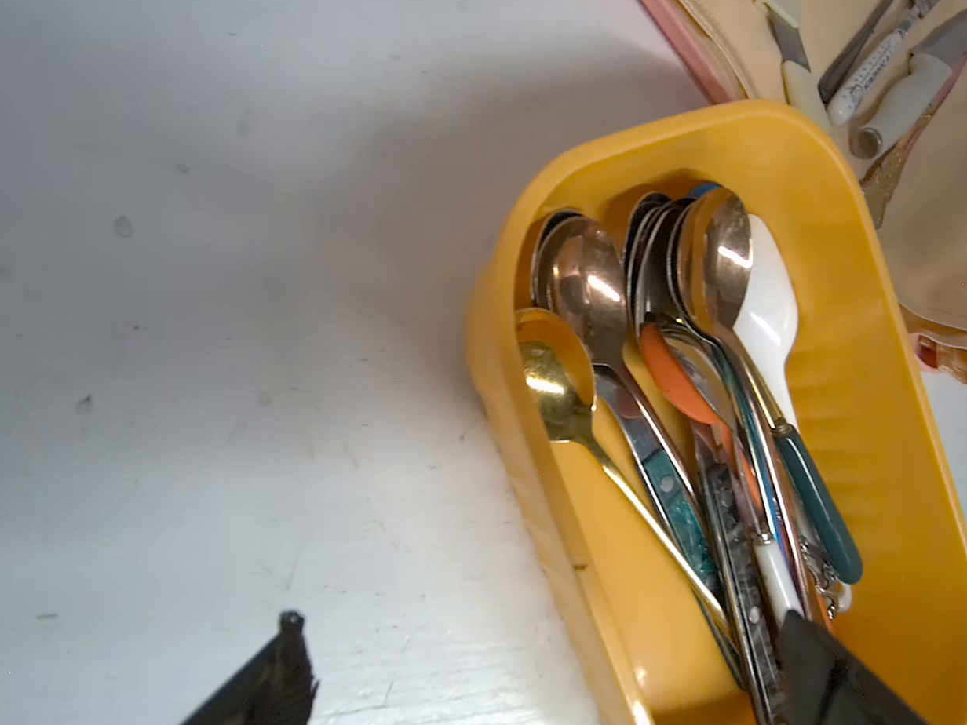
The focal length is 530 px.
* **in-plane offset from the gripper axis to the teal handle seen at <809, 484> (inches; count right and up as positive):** 4.6, -2.7
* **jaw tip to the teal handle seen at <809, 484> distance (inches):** 7.2
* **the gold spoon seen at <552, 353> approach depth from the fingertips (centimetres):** 9.5
